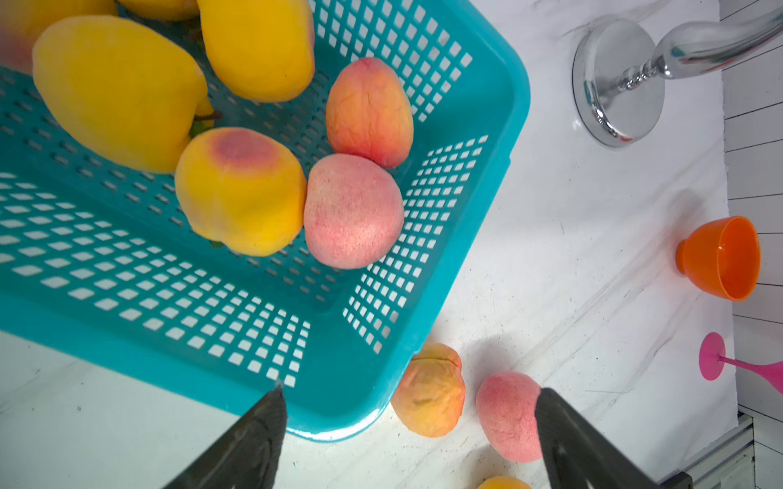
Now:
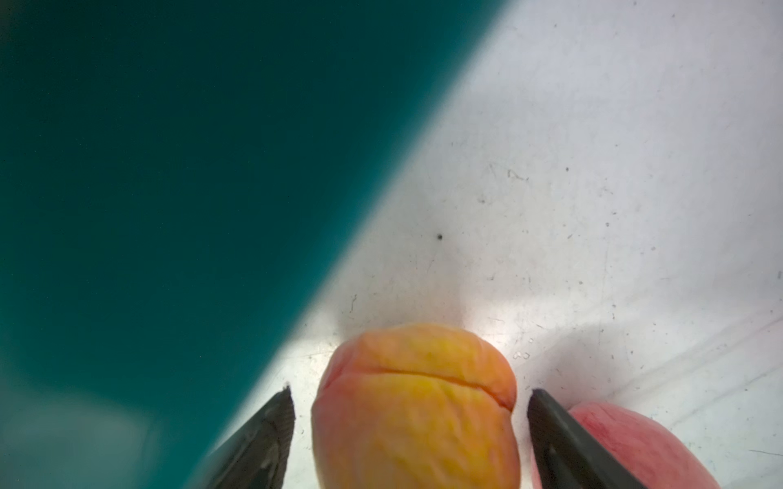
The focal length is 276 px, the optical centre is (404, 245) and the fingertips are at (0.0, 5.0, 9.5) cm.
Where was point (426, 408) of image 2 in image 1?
[431, 367]
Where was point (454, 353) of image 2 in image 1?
[437, 350]
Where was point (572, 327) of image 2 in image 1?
[485, 338]
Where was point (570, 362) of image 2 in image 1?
[487, 355]
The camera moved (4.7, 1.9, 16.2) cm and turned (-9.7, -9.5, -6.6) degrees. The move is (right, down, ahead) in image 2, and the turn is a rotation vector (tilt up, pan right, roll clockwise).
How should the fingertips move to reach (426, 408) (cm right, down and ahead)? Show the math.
Match in image 1: (431, 367)
Lens distortion: small, but non-square pixels can throw off triangulation
Depth by eye: about 7.4 cm
Right of the camera: about 0.6 cm
Down from the camera: about 4.1 cm
From the fingertips = (right, down, depth) - fingertips = (0.6, 4.1, 7.4) - (0.0, 5.0, 9.5) = (0.6, -0.9, -2.1) cm
Is that point where the fingertips would close? maybe
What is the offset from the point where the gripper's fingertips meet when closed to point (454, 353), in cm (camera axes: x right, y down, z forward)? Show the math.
Match in image 1: (437, 350)
Lens distortion: small, but non-square pixels can throw off triangulation
Depth by eye: about 8.7 cm
Right of the camera: about 1.6 cm
Down from the camera: about 3.2 cm
From the fingertips = (right, down, depth) - fingertips = (1.6, 3.2, 8.7) - (0.0, 5.0, 9.5) = (1.6, -1.8, -0.8) cm
Is that point where the fingertips would close? no
